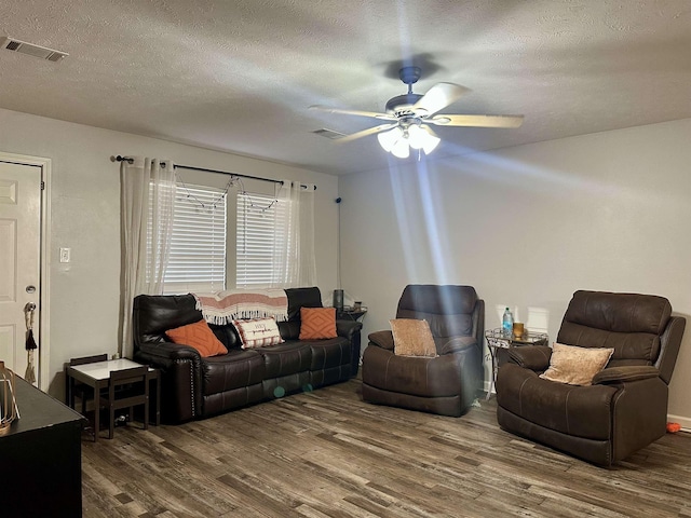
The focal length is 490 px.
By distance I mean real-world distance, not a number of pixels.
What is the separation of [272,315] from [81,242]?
6.44 feet

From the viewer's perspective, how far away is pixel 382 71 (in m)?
2.96

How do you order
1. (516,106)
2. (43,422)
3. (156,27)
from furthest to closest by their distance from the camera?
(516,106)
(156,27)
(43,422)

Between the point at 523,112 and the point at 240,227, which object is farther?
the point at 240,227

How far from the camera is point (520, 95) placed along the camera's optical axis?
3.40 meters

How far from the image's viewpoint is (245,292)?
5121 millimetres

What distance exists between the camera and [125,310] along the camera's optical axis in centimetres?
438

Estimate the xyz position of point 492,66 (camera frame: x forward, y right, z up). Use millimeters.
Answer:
(2904, 880, 1151)

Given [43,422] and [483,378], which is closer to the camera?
[43,422]

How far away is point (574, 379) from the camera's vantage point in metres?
3.58

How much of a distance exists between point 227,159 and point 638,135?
3.96 m

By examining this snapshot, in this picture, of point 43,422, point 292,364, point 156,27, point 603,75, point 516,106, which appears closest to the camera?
point 43,422

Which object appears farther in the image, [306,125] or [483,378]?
[483,378]

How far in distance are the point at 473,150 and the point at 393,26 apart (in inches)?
115

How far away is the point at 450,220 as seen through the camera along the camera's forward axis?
5.42 metres

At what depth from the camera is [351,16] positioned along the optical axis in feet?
7.59

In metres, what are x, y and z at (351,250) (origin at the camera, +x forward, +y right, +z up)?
(6.43, 0.08, 0.11)

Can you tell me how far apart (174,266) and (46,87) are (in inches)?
79.1

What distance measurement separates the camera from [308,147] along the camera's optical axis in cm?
494

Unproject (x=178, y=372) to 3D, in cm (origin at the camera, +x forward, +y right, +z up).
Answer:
(389, -133, -91)

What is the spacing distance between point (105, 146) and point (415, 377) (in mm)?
3423

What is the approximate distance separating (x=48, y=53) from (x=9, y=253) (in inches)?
71.4

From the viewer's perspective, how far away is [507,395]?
3.69 meters
